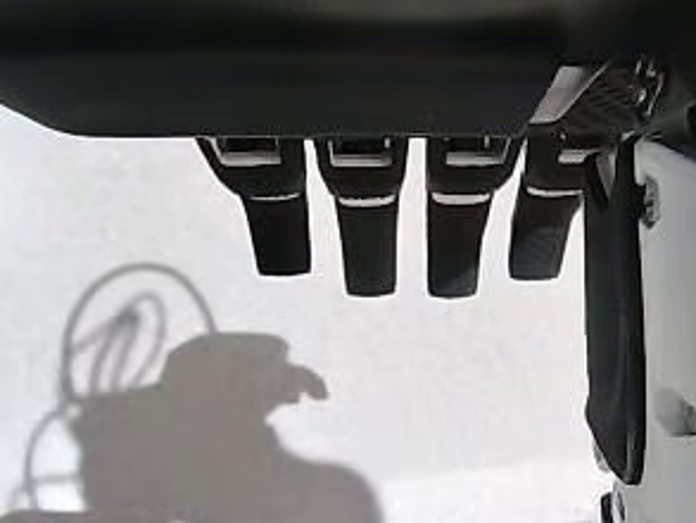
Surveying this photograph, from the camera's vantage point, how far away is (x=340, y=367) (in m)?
0.604

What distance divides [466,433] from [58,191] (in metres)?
0.360

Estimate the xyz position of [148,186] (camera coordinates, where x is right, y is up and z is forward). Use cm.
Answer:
(-14.9, 5.4, 60.8)

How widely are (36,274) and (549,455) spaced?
16.57 inches

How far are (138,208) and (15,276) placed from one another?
98 millimetres

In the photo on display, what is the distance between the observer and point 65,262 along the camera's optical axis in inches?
22.74

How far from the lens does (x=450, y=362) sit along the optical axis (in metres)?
0.627

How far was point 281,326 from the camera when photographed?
0.602 m

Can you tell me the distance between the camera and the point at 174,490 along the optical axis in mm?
549

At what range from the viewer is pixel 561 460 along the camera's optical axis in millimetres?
627

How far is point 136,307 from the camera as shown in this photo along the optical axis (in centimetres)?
58.0

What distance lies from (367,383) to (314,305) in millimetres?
75

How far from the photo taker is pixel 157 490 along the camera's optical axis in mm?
546

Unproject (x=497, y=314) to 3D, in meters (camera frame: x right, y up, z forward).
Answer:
(0.128, -0.046, 0.648)

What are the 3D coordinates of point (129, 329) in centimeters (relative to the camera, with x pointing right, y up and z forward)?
(-15.7, -5.1, 57.4)

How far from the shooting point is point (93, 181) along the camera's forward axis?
1.966 feet
